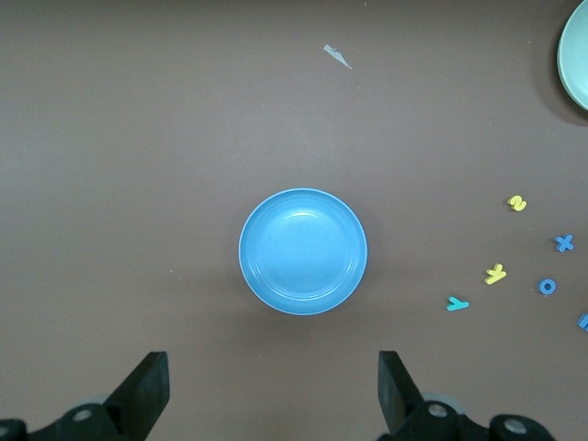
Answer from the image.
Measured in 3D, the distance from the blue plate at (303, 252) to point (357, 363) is 206 mm.
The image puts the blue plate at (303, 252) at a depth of 564 mm.
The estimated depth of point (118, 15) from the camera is 547 mm.
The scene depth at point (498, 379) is 582 mm.
